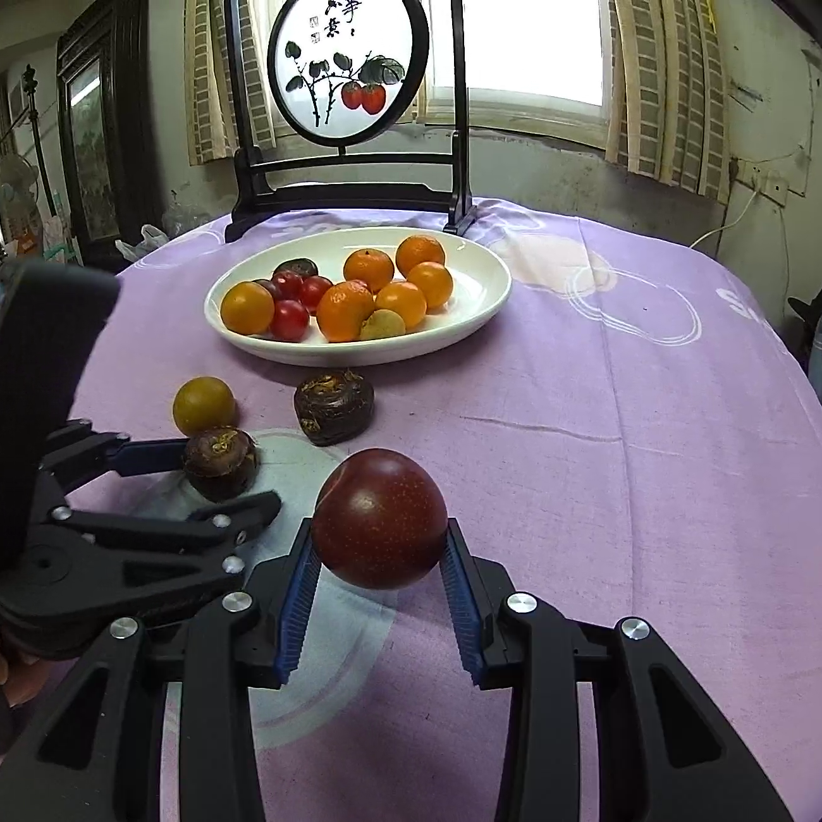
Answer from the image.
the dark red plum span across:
1.5 in.
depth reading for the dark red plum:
3.8 in.
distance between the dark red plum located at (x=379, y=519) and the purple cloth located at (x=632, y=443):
7.2 in.
